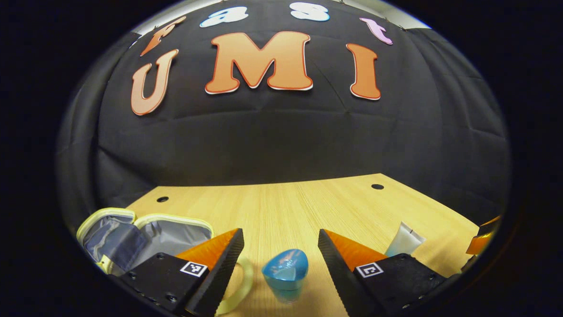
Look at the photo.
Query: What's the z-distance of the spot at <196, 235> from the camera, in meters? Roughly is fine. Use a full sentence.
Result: The spot at <196, 235> sits 0.24 meters from the camera.
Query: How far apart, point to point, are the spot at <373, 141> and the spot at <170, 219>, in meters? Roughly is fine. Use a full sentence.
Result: The segment joining the spot at <373, 141> and the spot at <170, 219> has a length of 0.76 meters.
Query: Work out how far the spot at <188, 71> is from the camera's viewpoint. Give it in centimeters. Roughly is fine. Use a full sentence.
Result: The camera sees the spot at <188, 71> at a depth of 41 centimeters.
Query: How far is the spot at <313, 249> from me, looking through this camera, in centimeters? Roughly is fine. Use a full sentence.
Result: In camera coordinates, the spot at <313, 249> has a depth of 25 centimeters.
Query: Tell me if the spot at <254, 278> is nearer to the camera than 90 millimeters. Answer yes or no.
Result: no
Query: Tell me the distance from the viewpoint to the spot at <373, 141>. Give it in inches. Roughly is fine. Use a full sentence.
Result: Along the camera's viewing axis, the spot at <373, 141> is 23 inches out.
